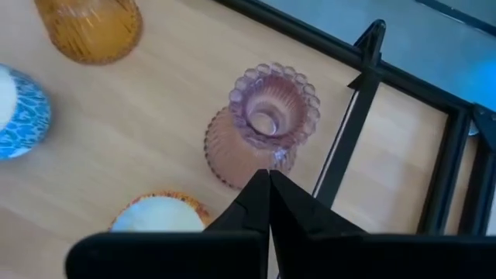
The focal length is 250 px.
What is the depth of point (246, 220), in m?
0.064
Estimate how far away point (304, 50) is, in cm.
38.5
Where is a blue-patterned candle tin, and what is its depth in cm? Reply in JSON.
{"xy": [19, 101], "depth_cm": 14.9}
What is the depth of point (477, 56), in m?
1.470
